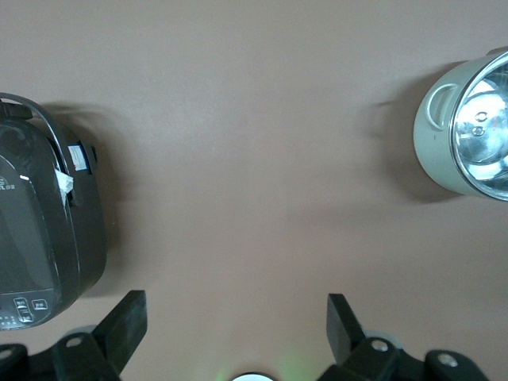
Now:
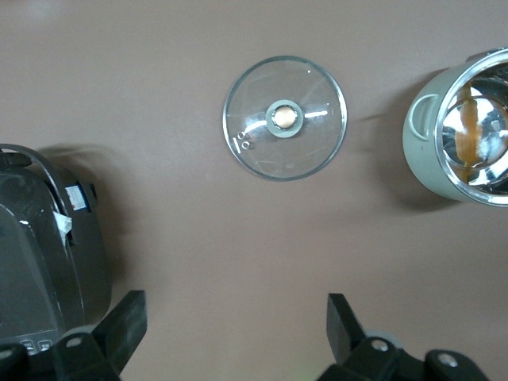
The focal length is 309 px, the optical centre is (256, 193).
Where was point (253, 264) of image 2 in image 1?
[252, 241]
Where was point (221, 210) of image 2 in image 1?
[225, 184]
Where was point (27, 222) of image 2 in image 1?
[28, 178]
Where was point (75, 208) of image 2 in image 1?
[76, 168]
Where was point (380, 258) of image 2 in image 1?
[377, 244]
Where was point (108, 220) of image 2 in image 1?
[107, 185]
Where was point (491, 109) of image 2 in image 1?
[503, 106]
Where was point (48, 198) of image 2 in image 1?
[50, 154]
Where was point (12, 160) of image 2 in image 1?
[13, 112]
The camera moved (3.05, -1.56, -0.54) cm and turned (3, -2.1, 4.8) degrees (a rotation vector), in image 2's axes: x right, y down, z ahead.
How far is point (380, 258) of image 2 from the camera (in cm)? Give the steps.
In image 1: (377, 244)
Lens distortion: small
Corrected for the turn = (377, 244) rotated by (-3, 2.1, -4.8) degrees = (396, 251)
Parallax in x = 396 - 380 = 16 px
Pixels from centre = 396 - 256 = 140 px
Depth = (focal length * move right - pixels from centre * move ahead) / parallax = (309 * 3.05 - 140 * (-0.54)) / 16 = (942.45 - (-75.6)) / 16 = 1018.05 / 16 = 63.6 cm
